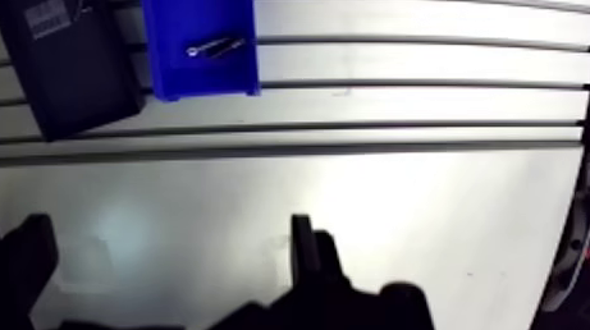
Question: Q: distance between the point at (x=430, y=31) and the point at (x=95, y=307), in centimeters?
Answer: 57.0 cm.

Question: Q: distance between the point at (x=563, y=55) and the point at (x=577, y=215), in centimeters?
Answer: 23.1 cm.

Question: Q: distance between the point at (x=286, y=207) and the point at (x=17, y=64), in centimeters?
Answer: 35.5 cm.

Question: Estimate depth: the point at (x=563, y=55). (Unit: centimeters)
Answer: 53.1 cm.

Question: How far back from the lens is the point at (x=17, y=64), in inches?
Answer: 18.6 in.

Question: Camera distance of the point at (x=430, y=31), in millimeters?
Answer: 513 mm.

